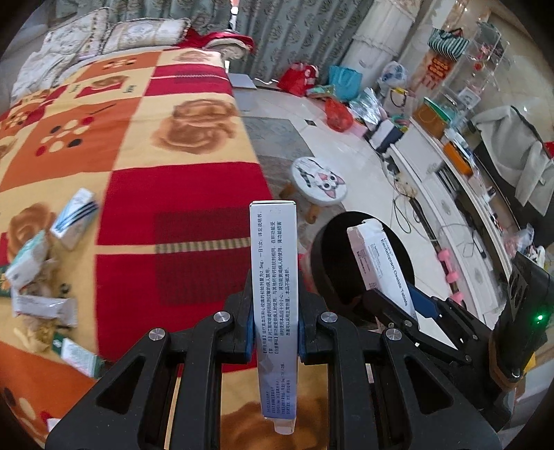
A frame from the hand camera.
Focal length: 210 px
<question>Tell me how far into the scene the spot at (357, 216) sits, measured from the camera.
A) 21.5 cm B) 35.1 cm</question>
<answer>B</answer>
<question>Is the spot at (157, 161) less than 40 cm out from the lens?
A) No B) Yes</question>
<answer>B</answer>
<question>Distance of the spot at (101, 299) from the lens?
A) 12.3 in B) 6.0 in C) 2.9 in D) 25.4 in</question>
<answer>B</answer>
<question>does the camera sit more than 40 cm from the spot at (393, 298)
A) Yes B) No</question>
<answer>B</answer>
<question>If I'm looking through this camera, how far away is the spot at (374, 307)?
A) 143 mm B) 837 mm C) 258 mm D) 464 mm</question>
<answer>A</answer>
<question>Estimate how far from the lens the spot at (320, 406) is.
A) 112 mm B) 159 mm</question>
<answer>B</answer>
